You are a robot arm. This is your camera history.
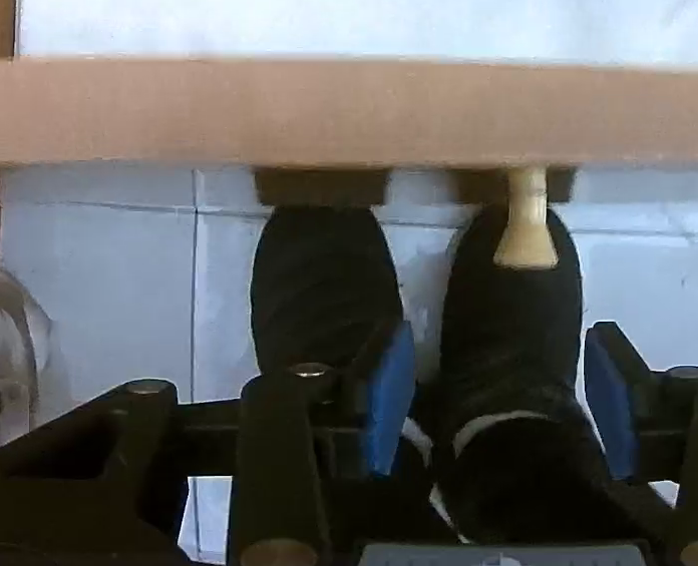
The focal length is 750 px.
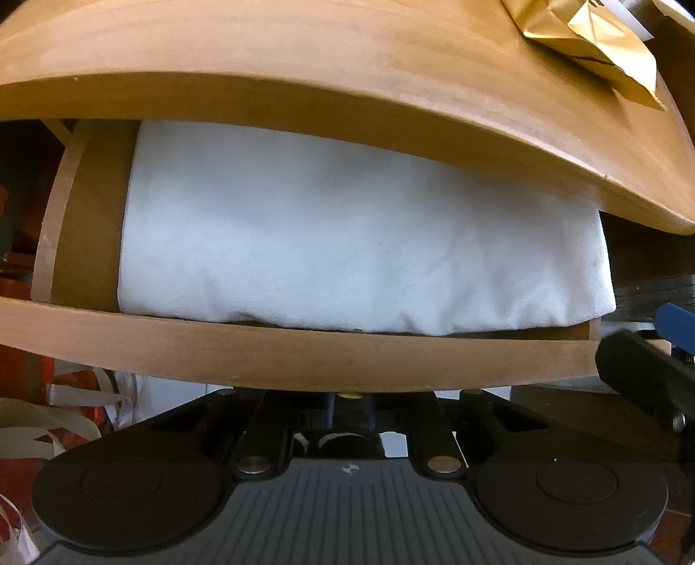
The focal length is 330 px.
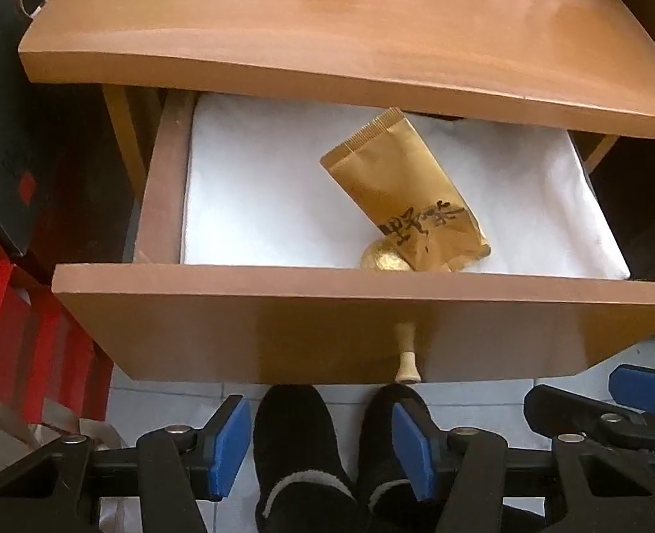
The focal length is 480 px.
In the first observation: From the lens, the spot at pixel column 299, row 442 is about 88 mm away.
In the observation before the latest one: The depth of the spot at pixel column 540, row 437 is 64 mm.
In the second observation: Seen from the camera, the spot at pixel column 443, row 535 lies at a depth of 42 mm.
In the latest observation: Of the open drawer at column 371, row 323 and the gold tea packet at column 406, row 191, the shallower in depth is the open drawer.
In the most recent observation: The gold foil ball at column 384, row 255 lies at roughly 319 mm from the camera.
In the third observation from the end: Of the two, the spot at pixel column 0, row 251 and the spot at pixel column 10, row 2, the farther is the spot at pixel column 0, row 251.
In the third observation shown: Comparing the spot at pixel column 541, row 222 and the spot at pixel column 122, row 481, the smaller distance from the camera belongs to the spot at pixel column 122, row 481.
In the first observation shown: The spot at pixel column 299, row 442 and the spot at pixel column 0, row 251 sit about 486 mm from each other.
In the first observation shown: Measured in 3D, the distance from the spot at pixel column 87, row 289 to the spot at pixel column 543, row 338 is 311 mm.
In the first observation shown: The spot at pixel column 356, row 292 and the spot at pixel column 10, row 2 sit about 310 mm from each other.
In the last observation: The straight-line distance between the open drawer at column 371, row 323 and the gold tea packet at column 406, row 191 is 98 mm.
